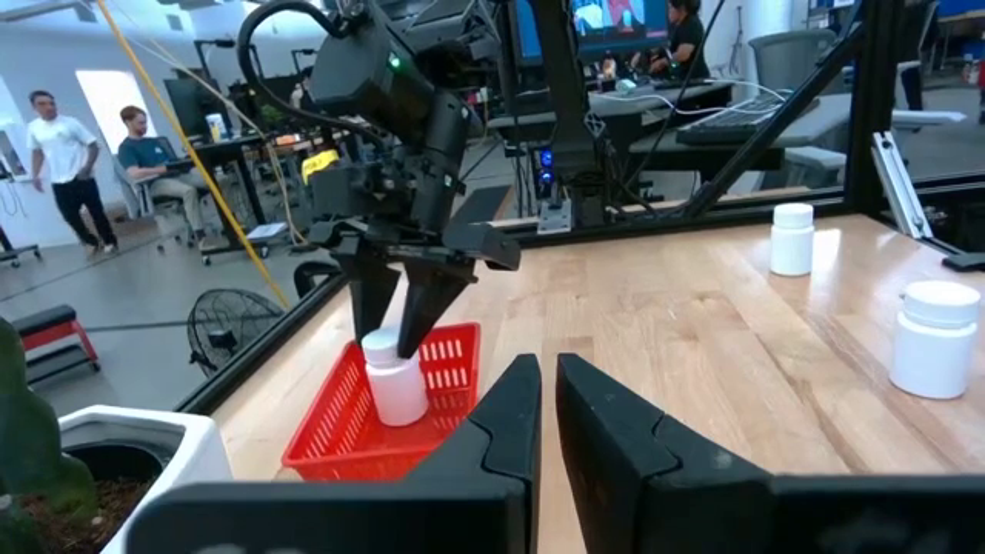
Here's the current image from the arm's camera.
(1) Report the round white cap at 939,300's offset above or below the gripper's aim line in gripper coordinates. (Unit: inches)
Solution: It's 2.4 in down.
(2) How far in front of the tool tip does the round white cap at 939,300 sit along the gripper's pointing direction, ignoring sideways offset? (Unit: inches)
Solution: Looks like 7.4 in.
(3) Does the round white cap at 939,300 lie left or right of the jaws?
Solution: Right!
